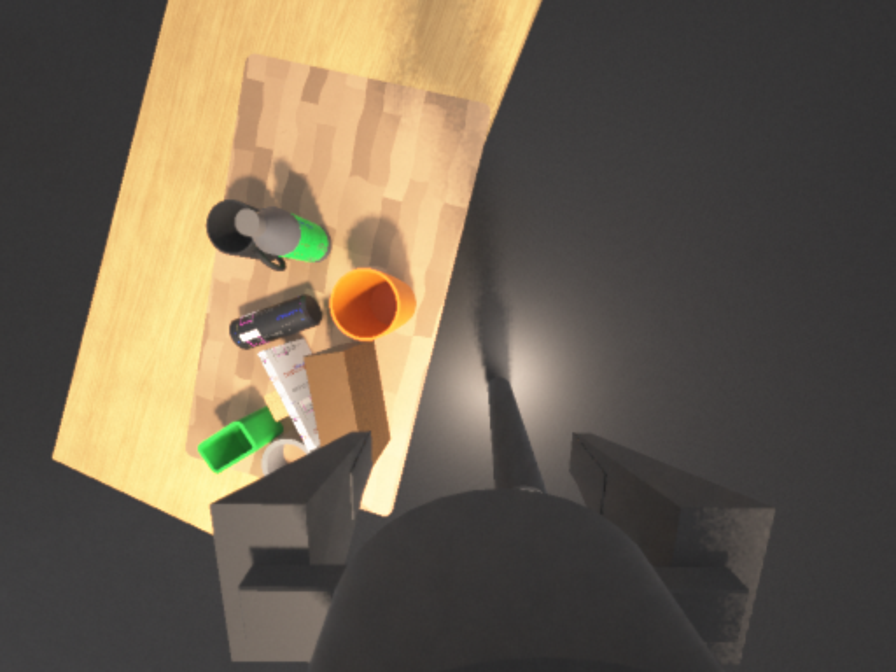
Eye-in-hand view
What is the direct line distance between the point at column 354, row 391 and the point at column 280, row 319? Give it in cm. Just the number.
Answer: 17.4
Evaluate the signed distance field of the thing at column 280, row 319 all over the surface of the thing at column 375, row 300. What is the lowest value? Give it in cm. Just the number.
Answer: 7.8
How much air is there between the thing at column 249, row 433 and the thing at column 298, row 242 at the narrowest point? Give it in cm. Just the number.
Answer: 26.0
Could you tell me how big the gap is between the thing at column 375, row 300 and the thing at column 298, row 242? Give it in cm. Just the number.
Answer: 8.7
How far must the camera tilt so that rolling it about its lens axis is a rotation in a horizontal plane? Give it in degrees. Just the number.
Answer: 8
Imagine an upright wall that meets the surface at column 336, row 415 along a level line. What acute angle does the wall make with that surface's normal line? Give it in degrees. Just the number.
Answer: 0
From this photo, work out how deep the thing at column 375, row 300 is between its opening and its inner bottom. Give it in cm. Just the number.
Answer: 12.8
